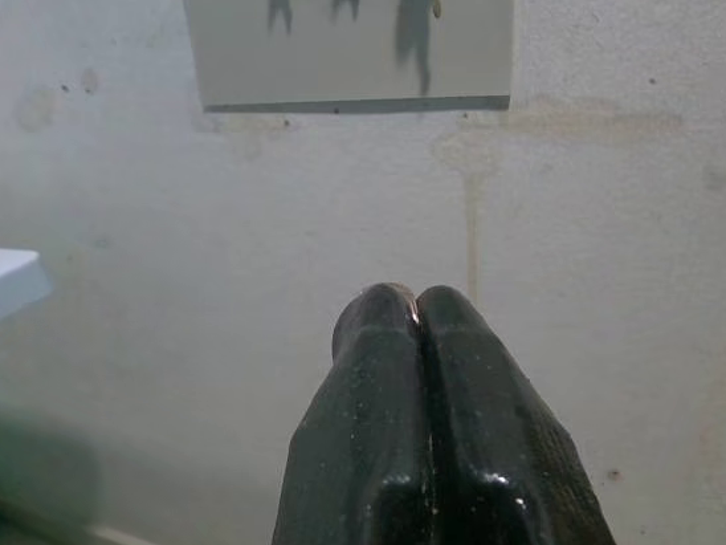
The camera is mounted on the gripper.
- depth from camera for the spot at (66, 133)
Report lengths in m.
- roughly 0.606 m
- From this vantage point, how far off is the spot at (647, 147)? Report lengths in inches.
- roughly 15.5 in
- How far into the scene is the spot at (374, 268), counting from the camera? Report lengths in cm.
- roughly 52.1 cm
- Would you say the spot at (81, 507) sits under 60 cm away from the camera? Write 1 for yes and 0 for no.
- 0
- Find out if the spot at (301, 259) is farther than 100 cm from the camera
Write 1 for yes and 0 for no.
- 0
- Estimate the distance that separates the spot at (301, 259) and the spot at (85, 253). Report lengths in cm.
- roughly 31.4 cm
